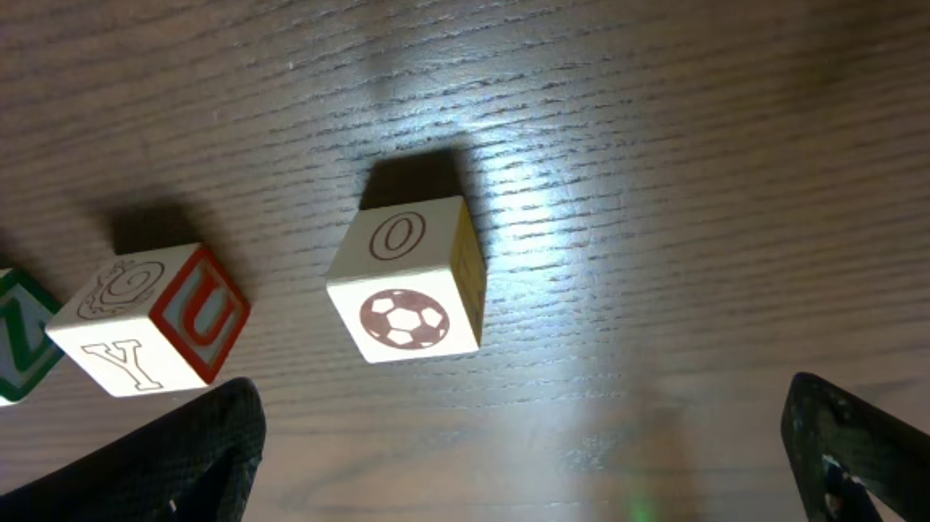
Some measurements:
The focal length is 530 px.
Input: Which side of the image would the pale block at [29, 354] move toward on its way to the white-faced block at [408, 269], the left or the right?
Output: right
Input: Is advancing the gripper 9 centimetres too little to take its fingertips up to the pale block at [29, 354]?
Output: Nope.
Input: Vertical direction only, in the image: which way is the white-faced block at [408, 269] from the pale block at [29, 354], up or down?
Output: up
Input: Does 7 centimetres of forward motion overshoot the white-faced block at [408, 269], in terms of where the gripper's fingertips end up?
Output: Yep.
